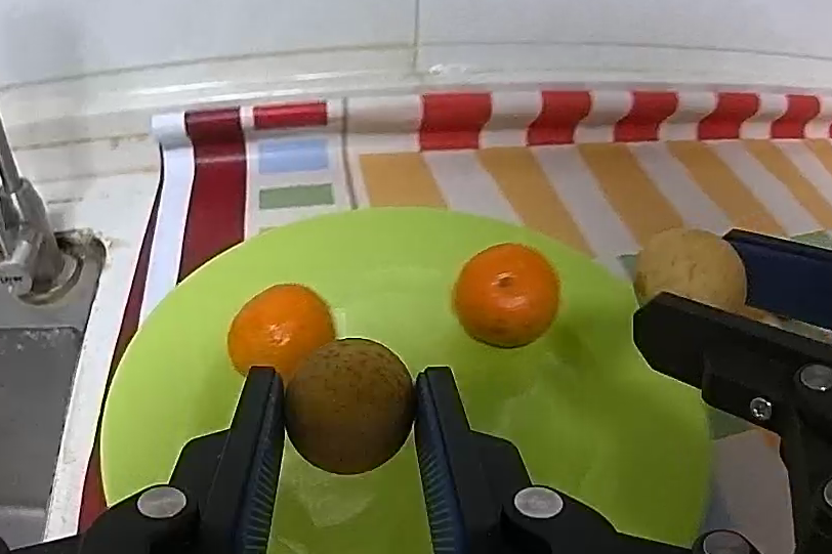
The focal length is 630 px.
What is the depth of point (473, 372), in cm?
24.1
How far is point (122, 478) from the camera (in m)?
0.187
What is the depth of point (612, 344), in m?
0.237
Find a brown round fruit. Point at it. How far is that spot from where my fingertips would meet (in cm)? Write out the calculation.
Where the fingertips would meet: at (347, 389), depth ≈ 13.1 cm
Brown round fruit: at (352, 386), depth ≈ 11.2 cm
Ahead = object depth − fingertip depth = 11.2 − 13.1 = -1.9 cm
Right of the fingertips ≈ 0.1 cm
Down from the fingertips ≈ -0.5 cm
Distance = √(ahead² + right² + down²) = √((-1.9)² + 0.1² + (-0.5)²) = 2.0 cm
